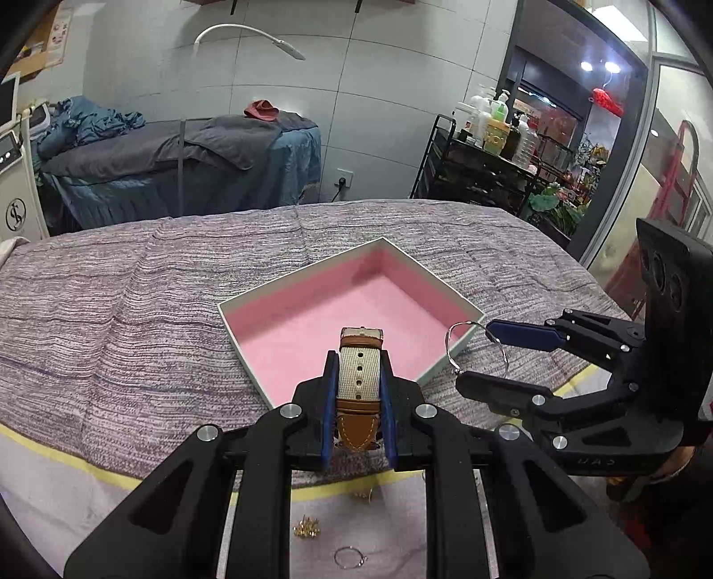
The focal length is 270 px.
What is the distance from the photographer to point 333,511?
0.479 feet

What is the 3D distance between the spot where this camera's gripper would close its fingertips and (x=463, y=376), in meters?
0.06

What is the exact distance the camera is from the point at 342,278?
30.5cm

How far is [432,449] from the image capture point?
6.4 cm

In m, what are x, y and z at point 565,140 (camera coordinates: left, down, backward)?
(-3.802, -2.669, -3.330)

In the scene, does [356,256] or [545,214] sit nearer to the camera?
[356,256]

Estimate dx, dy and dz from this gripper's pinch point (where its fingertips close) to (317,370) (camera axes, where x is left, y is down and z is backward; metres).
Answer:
(0.034, 0.040, -0.108)

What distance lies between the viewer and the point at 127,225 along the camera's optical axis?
341 millimetres

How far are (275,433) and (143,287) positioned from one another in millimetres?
305

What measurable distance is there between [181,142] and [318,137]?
62.3 centimetres

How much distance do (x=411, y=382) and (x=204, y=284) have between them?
0.27 m

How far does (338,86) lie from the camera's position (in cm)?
106.2

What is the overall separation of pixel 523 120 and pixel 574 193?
370.2 cm

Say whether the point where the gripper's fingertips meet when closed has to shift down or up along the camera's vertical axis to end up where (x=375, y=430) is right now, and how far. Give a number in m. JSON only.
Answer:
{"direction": "down", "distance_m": 0.024}

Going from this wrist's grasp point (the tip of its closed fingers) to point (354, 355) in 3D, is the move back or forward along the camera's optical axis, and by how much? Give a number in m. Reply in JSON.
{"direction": "back", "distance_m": 0.023}

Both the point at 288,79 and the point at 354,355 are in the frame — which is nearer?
the point at 354,355

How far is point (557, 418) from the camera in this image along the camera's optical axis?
3.57 inches

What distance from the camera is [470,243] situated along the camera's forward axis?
0.42 meters

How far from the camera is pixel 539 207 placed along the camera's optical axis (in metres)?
1.87

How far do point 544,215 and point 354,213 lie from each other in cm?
218.0

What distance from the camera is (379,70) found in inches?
38.88

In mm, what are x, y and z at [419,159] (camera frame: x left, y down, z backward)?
(-320, -648, -1252)

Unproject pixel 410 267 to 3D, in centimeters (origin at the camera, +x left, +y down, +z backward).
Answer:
(-6.0, -2.3, -29.7)

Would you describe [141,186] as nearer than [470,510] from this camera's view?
No

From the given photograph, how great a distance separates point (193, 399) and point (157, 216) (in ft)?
2.94

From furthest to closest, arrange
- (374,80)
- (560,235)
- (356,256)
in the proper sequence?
(560,235) > (374,80) > (356,256)

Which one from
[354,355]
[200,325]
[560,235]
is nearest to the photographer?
[354,355]
